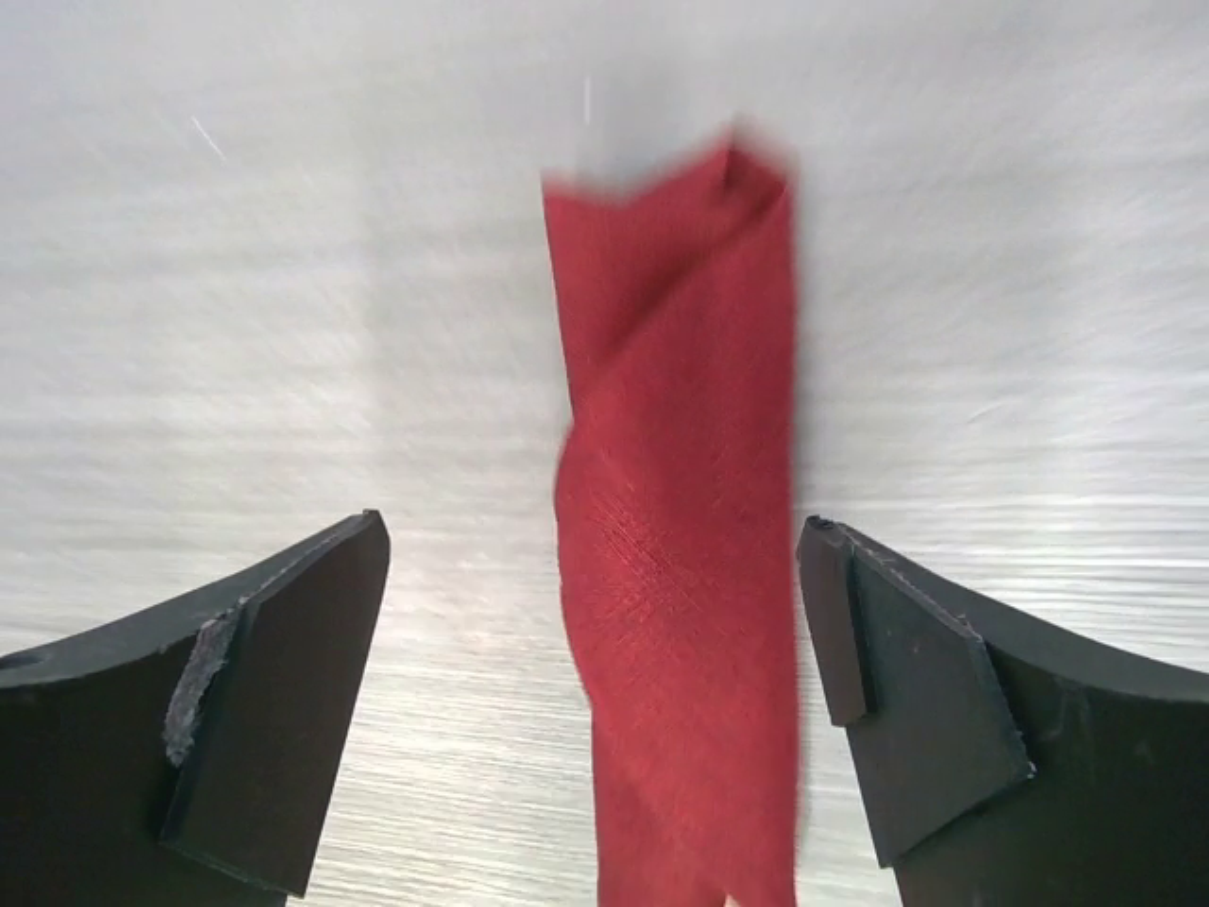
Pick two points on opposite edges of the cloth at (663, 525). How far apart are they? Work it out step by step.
Actual size: about 6.7 cm
Edge pixels: (557, 528), (789, 522)
Size in pixels = sqrt((789 - 557)^2 + (528 - 522)^2) = 232 px
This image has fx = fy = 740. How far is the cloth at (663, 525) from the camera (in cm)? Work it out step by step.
Distance = focal length * actual size / size in pixels = 740 * 6.7 / 232 = 21.4 cm
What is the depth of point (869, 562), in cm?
11.9
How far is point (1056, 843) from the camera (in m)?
0.070
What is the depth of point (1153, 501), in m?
0.213
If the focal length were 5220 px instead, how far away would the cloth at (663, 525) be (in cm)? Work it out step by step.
Distance = focal length * actual size / size in pixels = 5220 * 6.7 / 232 = 150.8 cm
